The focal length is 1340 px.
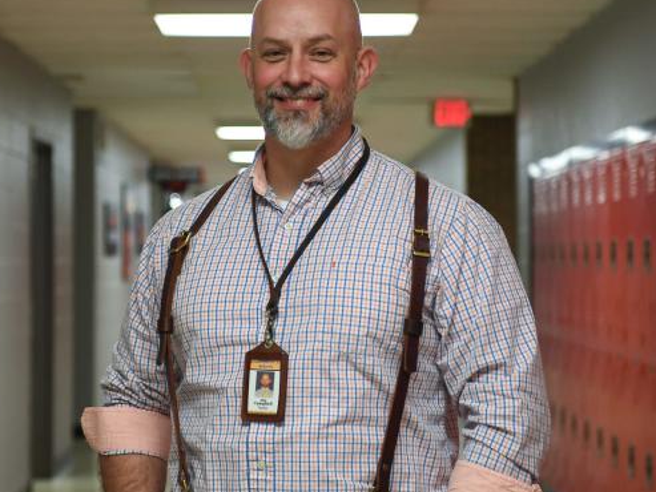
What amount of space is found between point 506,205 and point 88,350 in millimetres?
3605

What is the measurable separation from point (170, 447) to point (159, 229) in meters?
0.31

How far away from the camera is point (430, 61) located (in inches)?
288

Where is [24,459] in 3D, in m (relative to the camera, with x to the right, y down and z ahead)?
(-1.62, 1.14, 7.16)

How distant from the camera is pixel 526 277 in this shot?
317 inches

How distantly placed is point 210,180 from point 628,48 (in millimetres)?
13144

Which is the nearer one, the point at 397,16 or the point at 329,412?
the point at 329,412

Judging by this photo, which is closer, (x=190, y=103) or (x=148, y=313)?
(x=148, y=313)

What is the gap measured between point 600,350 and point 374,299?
436 centimetres

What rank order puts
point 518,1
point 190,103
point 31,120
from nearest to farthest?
1. point 518,1
2. point 31,120
3. point 190,103

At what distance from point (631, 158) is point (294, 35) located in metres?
3.69

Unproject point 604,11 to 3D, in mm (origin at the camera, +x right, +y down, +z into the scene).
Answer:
(1200, -1019, 5837)

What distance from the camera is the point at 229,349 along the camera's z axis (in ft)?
5.65

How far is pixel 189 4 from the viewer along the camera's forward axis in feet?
18.1

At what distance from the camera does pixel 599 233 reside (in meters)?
5.84

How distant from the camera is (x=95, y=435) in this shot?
1.92m

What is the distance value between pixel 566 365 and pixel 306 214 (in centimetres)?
504

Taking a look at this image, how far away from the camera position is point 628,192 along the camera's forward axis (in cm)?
530

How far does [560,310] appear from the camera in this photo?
6.77m

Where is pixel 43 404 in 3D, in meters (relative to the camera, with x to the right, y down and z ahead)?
(-1.71, 0.95, 8.03)

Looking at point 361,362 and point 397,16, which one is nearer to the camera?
point 361,362

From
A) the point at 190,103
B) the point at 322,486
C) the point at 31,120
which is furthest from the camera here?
the point at 190,103

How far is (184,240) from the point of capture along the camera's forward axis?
6.12 ft
